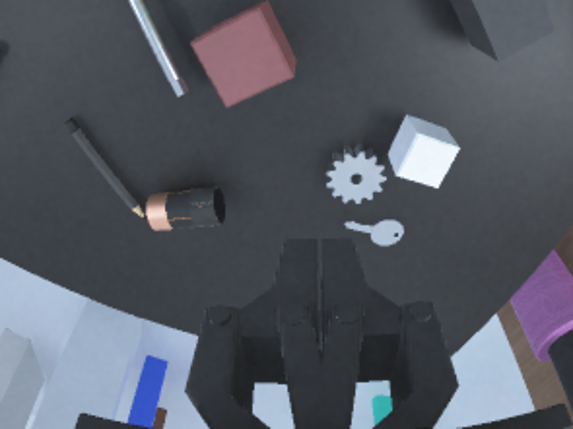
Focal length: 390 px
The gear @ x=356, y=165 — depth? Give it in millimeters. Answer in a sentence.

The picture puts the gear @ x=356, y=165 at a depth of 236 millimetres.

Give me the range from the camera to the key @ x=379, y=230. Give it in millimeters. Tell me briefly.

Measured from the camera, the key @ x=379, y=230 is 278 millimetres away.

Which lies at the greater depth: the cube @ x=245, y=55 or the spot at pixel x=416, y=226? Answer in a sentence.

Measured from the camera, the farther of the cube @ x=245, y=55 and the spot at pixel x=416, y=226 is the spot at pixel x=416, y=226.

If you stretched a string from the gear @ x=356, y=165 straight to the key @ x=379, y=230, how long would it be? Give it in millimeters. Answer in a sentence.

As the crow flies, the gear @ x=356, y=165 to the key @ x=379, y=230 is 64 millimetres.

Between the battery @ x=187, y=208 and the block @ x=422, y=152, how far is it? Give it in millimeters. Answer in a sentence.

The Euclidean distance from the block @ x=422, y=152 to the battery @ x=187, y=208 measures 151 millimetres.

